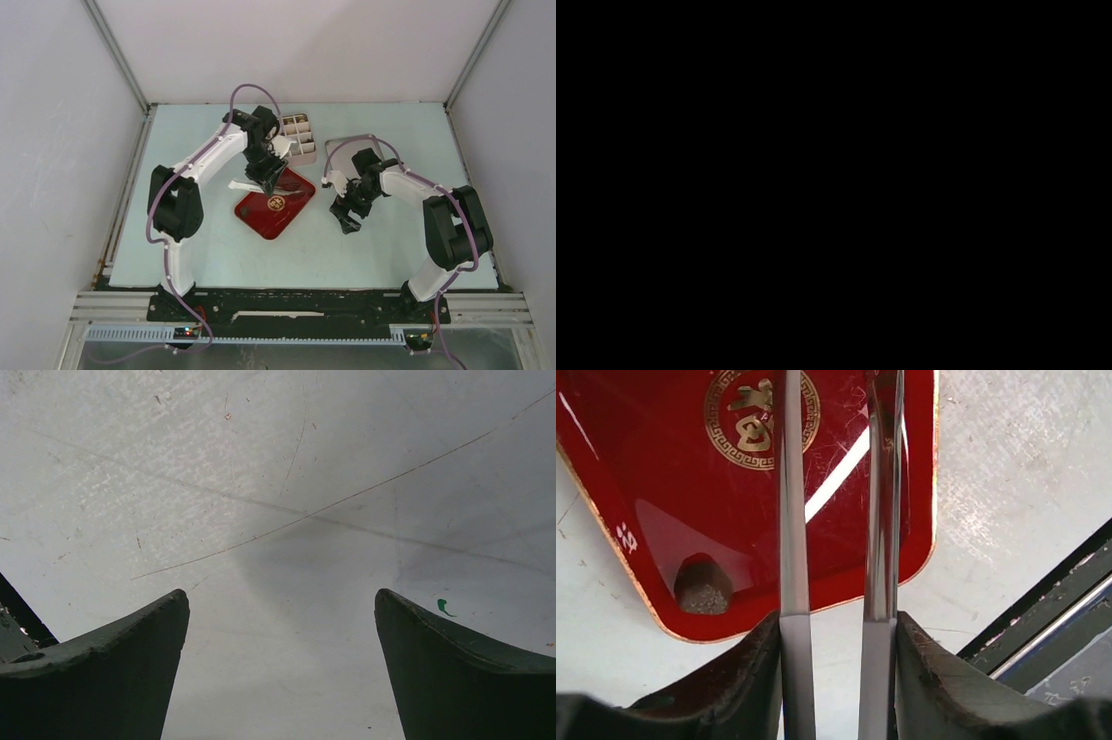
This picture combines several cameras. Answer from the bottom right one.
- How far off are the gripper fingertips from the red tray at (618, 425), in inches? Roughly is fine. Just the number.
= 5
